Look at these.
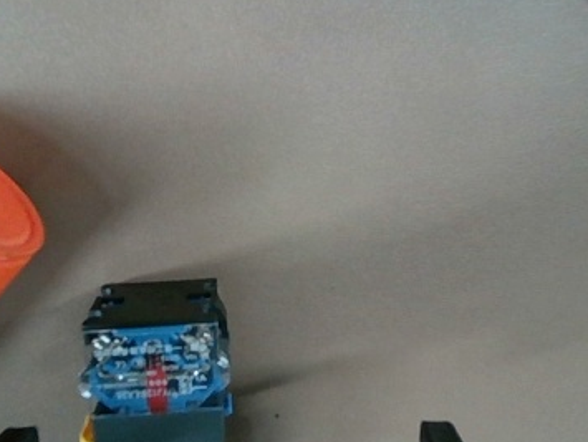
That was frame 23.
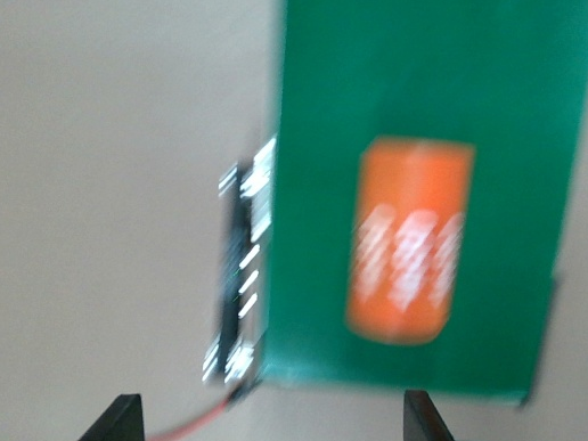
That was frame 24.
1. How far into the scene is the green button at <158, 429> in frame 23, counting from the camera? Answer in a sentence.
The camera sees the green button at <158, 429> in frame 23 at a depth of 6.3 inches.
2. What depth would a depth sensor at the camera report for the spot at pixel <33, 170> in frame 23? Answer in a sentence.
The spot at pixel <33, 170> in frame 23 is at a depth of 6.5 inches.
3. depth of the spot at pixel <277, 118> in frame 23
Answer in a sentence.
The depth of the spot at pixel <277, 118> in frame 23 is 6.7 inches.
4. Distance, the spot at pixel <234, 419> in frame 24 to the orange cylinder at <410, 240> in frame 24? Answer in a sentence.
The spot at pixel <234, 419> in frame 24 and the orange cylinder at <410, 240> in frame 24 sit about 8.2 inches from each other.
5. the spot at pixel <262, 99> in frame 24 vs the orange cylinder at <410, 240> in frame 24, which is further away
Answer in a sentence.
Of the pair the spot at pixel <262, 99> in frame 24 and the orange cylinder at <410, 240> in frame 24, the one farther out is the spot at pixel <262, 99> in frame 24.
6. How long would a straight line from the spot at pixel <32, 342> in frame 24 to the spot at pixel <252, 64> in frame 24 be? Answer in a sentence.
The estimated distance from the spot at pixel <252, 64> in frame 24 to the spot at pixel <32, 342> in frame 24 is 10.2 inches.
